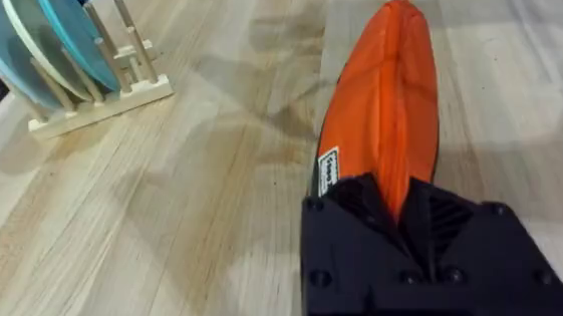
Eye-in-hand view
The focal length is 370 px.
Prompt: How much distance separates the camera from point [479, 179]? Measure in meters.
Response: 0.283 meters

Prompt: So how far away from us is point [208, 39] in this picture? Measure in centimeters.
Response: 42.0 centimeters

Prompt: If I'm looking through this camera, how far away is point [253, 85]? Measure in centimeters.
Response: 36.6 centimeters

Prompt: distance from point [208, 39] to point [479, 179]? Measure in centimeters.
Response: 31.5 centimeters

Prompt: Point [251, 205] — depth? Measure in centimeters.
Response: 28.2 centimeters

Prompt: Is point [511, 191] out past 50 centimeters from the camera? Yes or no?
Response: No

